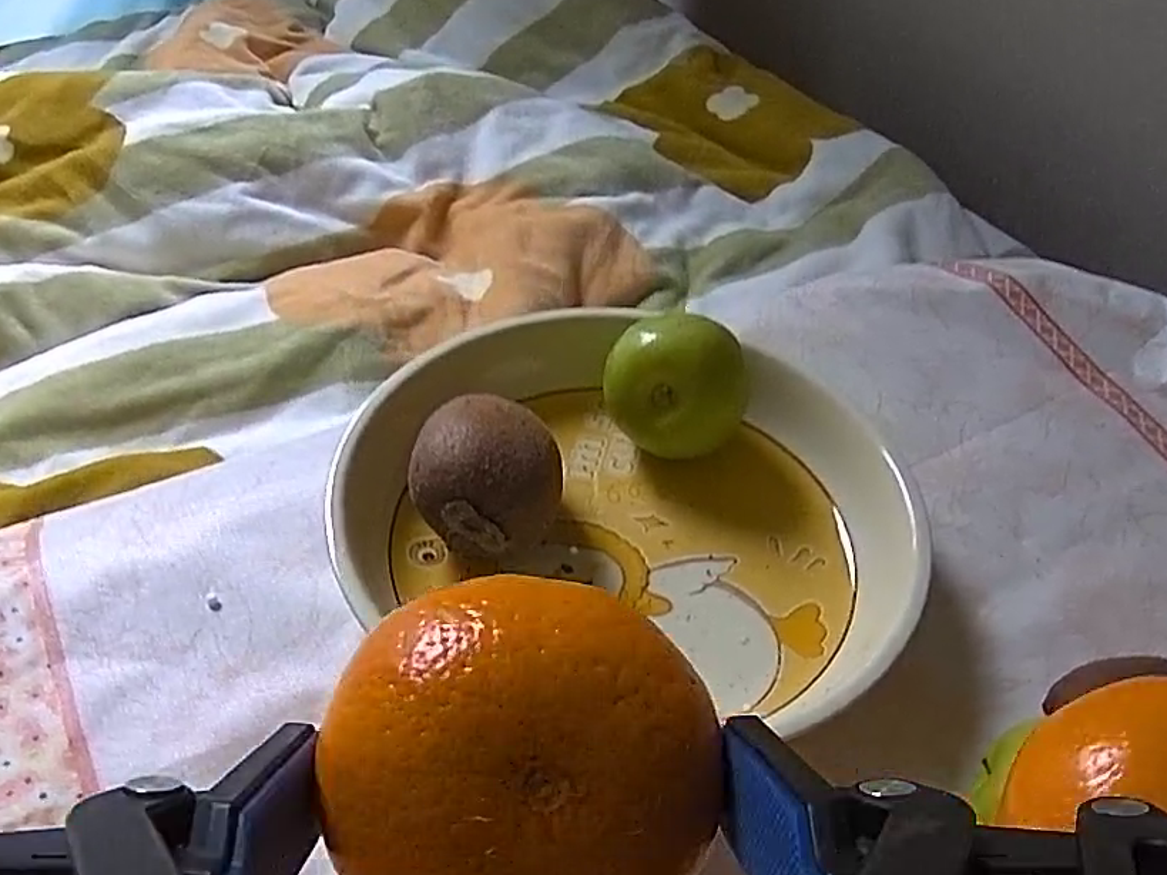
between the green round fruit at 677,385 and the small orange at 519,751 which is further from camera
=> The green round fruit
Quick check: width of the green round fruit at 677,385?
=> 0.053 m
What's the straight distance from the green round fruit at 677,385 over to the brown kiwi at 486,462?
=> 0.080 m
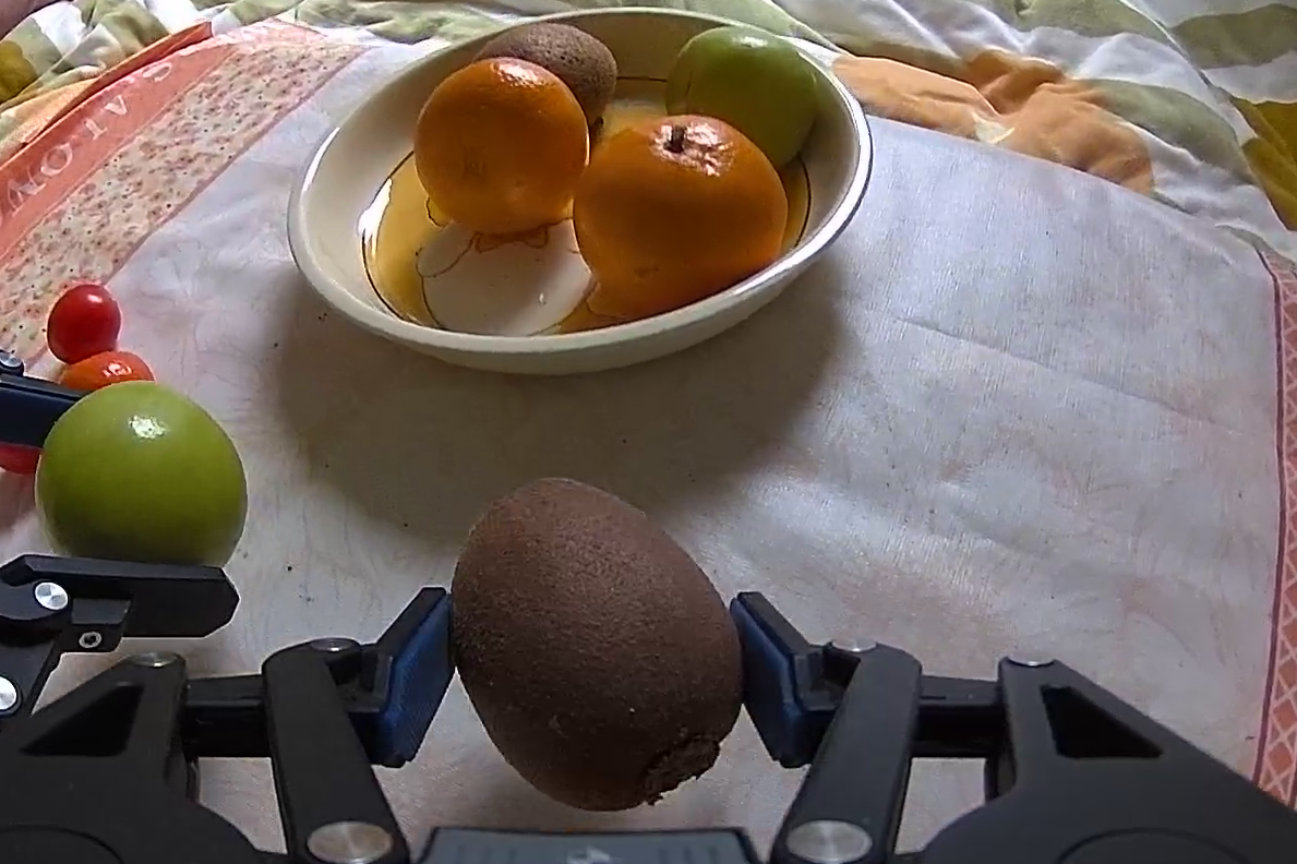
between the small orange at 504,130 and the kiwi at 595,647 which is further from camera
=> The small orange
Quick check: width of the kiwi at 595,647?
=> 0.042 m
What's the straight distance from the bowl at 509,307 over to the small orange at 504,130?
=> 0.058 m
